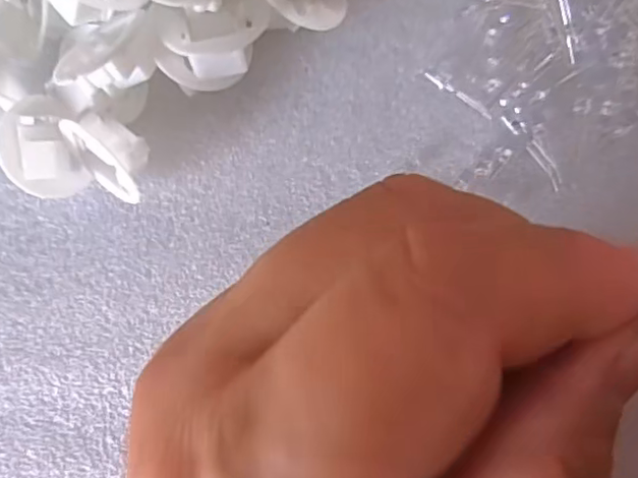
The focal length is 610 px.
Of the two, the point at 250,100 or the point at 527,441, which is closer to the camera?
the point at 527,441

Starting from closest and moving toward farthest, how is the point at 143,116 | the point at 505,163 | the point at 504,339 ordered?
1. the point at 504,339
2. the point at 505,163
3. the point at 143,116

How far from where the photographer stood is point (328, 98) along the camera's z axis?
201mm

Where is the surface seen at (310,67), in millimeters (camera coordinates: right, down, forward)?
(-2, -56, 202)

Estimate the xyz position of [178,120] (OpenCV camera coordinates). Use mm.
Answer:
(-47, -40, 209)

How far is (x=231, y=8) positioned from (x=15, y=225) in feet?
0.37

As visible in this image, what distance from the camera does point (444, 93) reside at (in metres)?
0.19

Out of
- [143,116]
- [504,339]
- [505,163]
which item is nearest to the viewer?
[504,339]

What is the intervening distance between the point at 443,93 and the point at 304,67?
0.05 metres

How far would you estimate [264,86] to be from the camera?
20.5 centimetres

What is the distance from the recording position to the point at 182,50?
18.0 cm

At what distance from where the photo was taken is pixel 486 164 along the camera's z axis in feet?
0.62

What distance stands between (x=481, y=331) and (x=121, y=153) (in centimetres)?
14.9

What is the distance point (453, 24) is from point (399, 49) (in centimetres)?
1.8

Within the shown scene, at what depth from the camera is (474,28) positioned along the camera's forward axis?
7.48 inches

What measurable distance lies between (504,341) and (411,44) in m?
0.15

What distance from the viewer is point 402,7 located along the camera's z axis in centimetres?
19.6

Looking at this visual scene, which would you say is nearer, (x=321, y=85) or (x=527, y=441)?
(x=527, y=441)

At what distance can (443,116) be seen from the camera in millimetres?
195

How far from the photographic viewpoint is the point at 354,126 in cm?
20.0

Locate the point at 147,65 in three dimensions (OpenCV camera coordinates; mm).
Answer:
(-51, -52, 185)

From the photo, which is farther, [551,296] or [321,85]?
[321,85]

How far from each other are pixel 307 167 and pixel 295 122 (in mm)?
15
